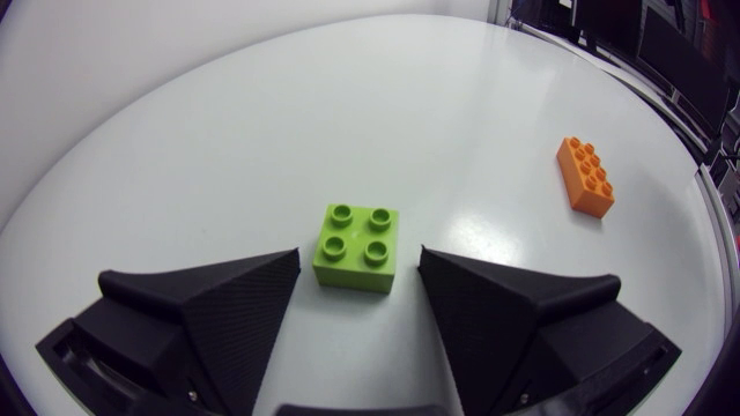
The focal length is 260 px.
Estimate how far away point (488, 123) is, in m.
0.202
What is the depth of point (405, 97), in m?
0.229
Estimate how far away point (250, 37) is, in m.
0.423
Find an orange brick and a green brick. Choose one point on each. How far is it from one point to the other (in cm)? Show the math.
Orange brick: pixel (582, 155), depth ≈ 14.0 cm
Green brick: pixel (353, 266), depth ≈ 9.6 cm
Gap in the image plane ≈ 17.5 cm
Depth gap = 14.0 - 9.6 = 4.4 cm
Distance = √(gap in the image plane² + depth gap²) = √(17.5² + 4.4²) = 18.0 cm
